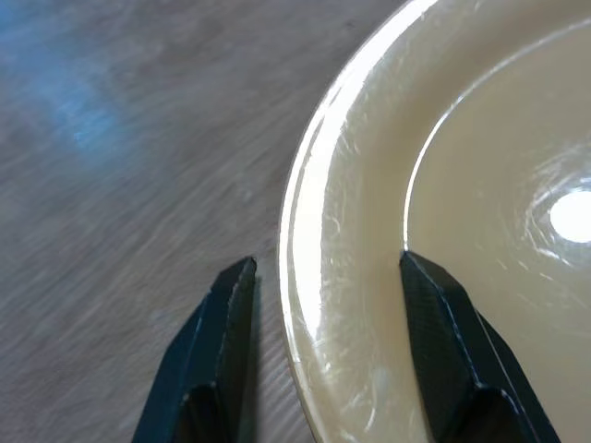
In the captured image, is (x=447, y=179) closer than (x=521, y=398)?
No

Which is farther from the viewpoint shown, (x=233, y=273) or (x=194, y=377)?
(x=233, y=273)

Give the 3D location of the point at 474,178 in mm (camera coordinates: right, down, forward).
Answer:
(54, -13, 117)

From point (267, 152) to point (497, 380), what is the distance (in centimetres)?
10.8

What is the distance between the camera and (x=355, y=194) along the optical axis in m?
0.11

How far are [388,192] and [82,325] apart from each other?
106mm

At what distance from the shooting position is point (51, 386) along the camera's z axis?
113 mm

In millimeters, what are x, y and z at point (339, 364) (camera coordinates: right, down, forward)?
(10, 35, 92)

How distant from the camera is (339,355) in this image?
0.302ft

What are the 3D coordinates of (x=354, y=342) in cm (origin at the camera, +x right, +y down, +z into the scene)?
(1.4, 3.0, 9.4)

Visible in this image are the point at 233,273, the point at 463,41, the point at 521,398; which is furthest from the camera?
the point at 463,41

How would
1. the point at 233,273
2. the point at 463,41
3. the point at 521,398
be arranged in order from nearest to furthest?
the point at 521,398 < the point at 233,273 < the point at 463,41

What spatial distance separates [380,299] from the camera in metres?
0.10

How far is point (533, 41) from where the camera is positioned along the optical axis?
12.6cm

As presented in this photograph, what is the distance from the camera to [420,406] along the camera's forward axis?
0.09m

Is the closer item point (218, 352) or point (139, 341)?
point (218, 352)

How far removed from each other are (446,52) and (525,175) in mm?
45

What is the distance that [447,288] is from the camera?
0.272 ft

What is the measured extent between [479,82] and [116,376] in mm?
148

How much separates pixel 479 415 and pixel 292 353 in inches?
1.60

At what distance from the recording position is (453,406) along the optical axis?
7.6 centimetres

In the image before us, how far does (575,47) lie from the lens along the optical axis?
0.13 m

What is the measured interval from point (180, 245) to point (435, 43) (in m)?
0.10
